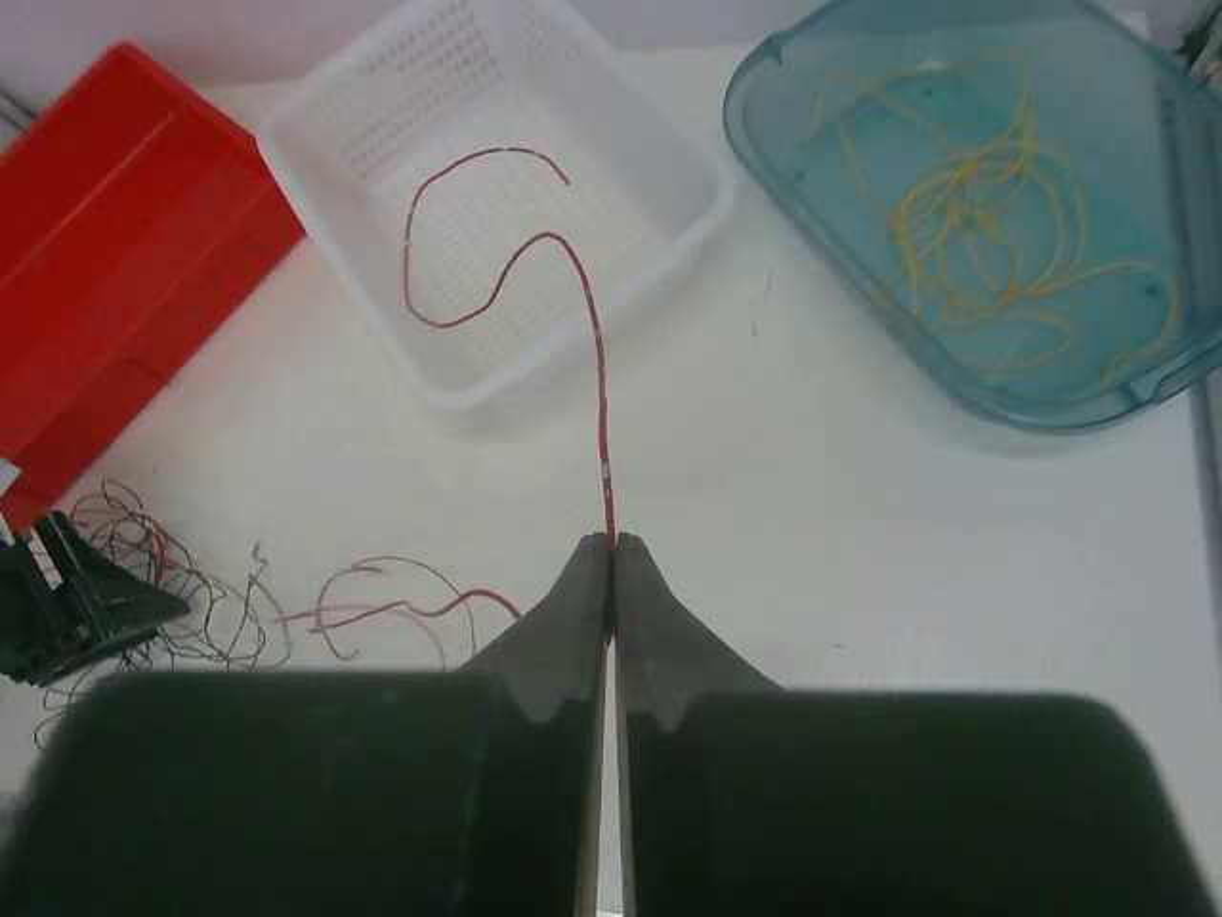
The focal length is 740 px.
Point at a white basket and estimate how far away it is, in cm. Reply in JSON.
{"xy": [455, 77], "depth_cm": 67.7}
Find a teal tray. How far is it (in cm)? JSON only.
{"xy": [1016, 201], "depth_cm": 56.8}
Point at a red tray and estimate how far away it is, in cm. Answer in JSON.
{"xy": [146, 211], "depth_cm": 76.9}
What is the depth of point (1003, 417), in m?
0.448
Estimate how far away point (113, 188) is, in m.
0.789
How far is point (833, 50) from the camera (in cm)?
58.7
